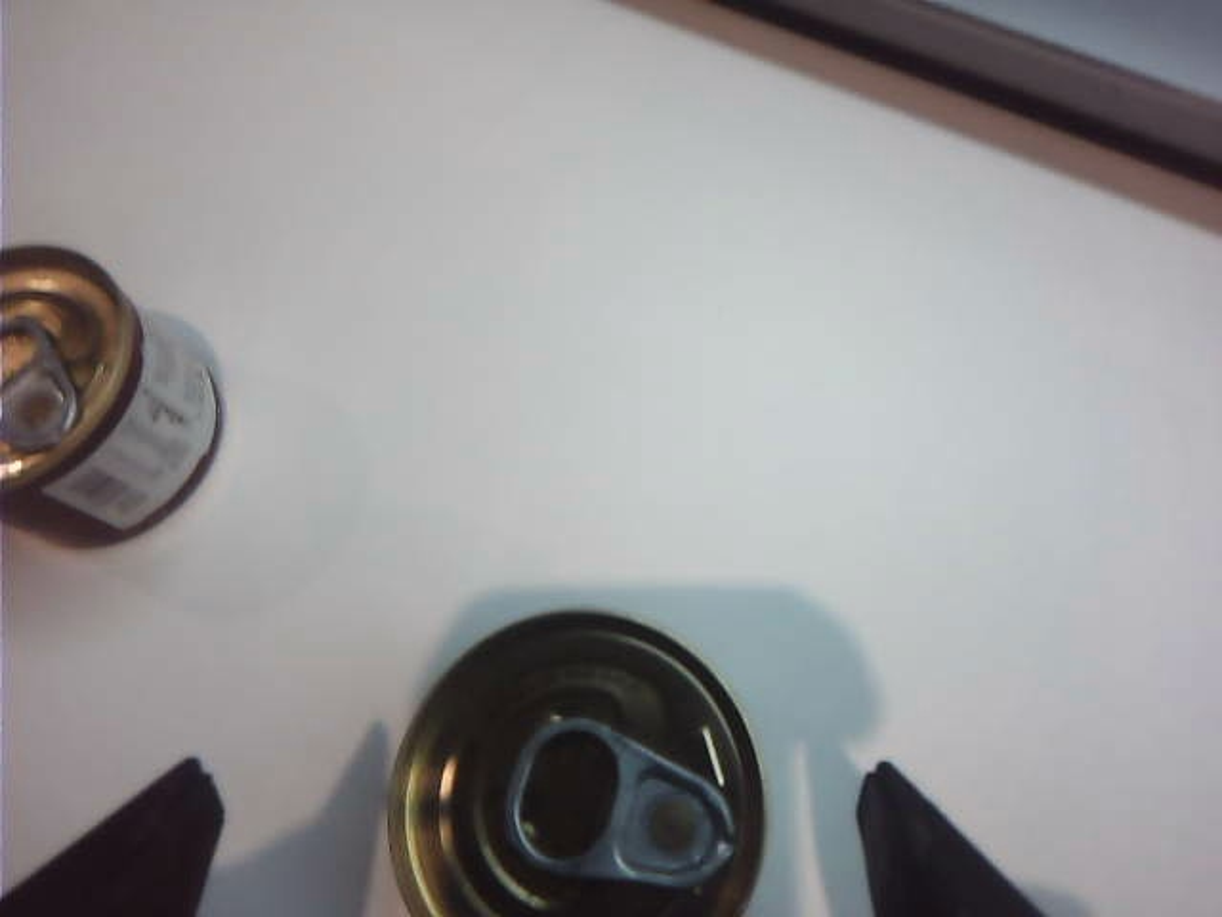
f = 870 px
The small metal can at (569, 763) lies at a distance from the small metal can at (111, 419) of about 10.9 centimeters.
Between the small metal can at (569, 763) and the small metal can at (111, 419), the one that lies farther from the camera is the small metal can at (111, 419).
